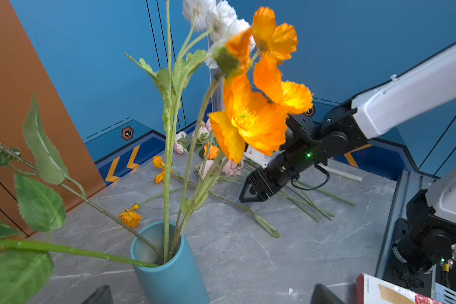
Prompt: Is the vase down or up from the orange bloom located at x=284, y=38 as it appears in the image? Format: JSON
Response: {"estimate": "down"}

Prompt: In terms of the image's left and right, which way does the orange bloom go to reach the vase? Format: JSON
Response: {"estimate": "left"}

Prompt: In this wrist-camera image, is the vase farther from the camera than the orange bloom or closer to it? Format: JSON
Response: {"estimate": "farther"}

